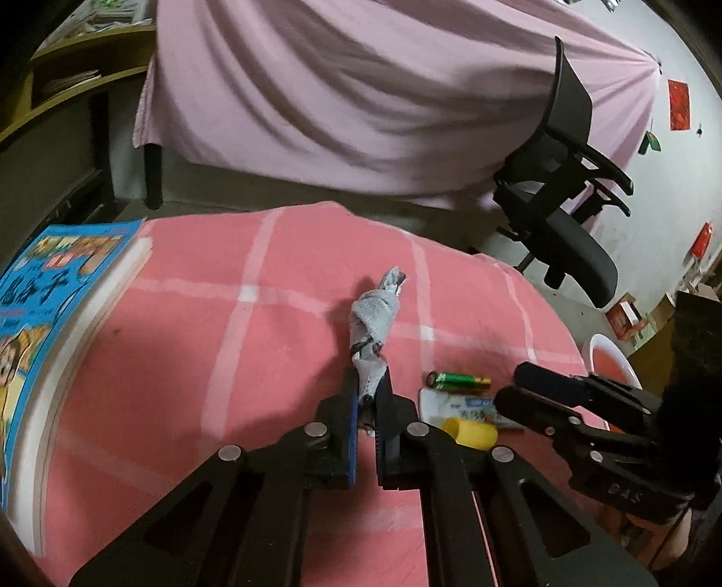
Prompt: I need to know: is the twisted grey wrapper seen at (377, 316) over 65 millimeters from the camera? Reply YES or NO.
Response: YES

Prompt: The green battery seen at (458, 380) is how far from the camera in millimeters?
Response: Around 143 millimeters

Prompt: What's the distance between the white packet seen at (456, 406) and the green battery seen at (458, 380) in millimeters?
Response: Around 15 millimeters

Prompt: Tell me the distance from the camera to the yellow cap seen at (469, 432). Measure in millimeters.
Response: Around 114 millimeters

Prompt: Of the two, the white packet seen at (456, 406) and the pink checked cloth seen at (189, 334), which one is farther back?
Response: The white packet

